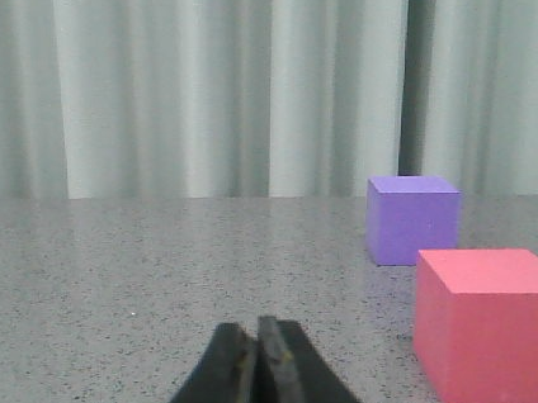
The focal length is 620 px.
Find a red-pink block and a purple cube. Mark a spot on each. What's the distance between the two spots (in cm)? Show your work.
Red-pink block: at (498, 313), depth ≈ 29.1 cm
Purple cube: at (413, 211), depth ≈ 48.1 cm
Offset in the image plane ≈ 5.2 cm
Depth offset = 48.1 − 29.1 = 19.0 cm
Total distance = √(offset in the image plane² + depth offset²) = √(5.2² + 19.0²) = 19.7 cm
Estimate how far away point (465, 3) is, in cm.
66.4
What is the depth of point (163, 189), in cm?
74.5
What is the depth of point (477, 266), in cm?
31.9
